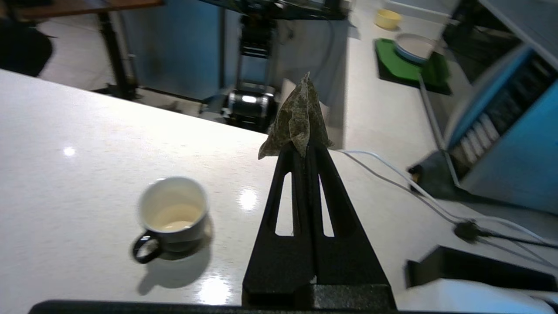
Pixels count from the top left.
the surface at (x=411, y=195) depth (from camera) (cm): 56.4
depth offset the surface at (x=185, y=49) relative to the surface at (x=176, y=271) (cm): 114.0
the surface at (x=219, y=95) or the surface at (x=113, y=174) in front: surface at (x=113, y=174)
